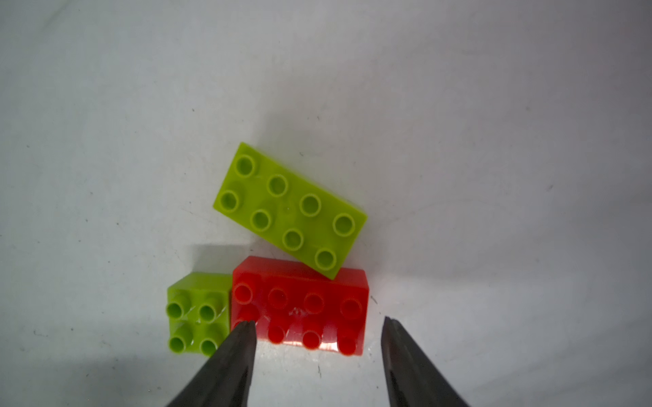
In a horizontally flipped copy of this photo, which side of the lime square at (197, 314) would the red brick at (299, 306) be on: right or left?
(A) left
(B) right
A

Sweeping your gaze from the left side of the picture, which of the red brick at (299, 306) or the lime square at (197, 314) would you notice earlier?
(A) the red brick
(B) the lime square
B

